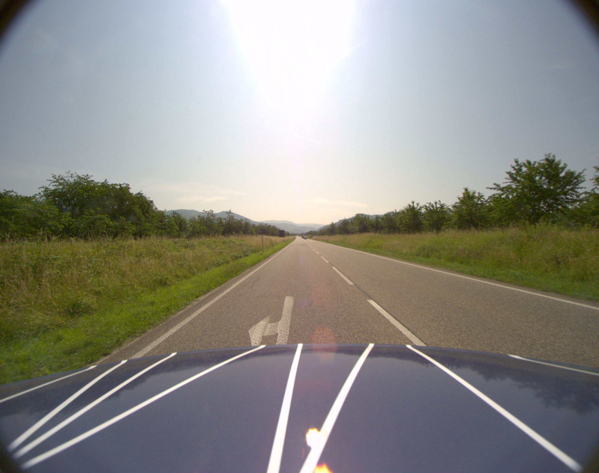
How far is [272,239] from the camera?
37.7 m

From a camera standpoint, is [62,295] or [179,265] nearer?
[62,295]

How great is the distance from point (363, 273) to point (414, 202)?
29.0m

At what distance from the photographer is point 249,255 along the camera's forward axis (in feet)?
63.9

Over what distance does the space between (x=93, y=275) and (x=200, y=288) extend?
287cm

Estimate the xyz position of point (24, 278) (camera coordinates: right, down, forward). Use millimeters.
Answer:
(-6199, 894, 4721)

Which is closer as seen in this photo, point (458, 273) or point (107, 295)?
point (107, 295)

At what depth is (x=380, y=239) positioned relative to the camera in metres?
24.3

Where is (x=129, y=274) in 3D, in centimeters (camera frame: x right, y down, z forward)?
(-552, 114, 678)

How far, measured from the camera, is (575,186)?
54.5 ft

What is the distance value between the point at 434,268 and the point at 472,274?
204 cm

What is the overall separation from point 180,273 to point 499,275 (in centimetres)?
1225

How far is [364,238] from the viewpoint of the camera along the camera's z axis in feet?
100

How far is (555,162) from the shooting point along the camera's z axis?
1772cm

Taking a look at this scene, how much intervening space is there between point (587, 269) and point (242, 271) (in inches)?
481

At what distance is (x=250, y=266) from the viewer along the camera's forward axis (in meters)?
12.2

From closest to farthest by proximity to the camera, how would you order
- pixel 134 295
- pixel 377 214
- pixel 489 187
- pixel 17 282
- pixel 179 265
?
1. pixel 17 282
2. pixel 134 295
3. pixel 179 265
4. pixel 489 187
5. pixel 377 214

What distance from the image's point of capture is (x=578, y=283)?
6124 mm

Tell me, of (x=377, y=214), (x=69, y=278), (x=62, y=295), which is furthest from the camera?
(x=377, y=214)

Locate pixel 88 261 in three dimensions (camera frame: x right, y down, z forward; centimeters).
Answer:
(-673, 71, 668)

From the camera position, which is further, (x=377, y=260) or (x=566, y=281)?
(x=377, y=260)

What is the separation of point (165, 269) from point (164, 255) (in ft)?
2.99

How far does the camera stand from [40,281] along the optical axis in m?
5.17
